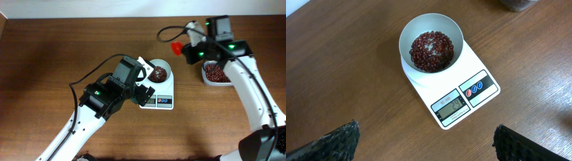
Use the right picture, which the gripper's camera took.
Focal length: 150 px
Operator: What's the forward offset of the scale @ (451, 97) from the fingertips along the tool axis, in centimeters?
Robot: approx. 19.3 centimeters
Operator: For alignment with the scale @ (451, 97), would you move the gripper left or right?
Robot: right
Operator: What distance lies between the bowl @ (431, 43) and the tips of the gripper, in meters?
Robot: approx. 0.244 meters
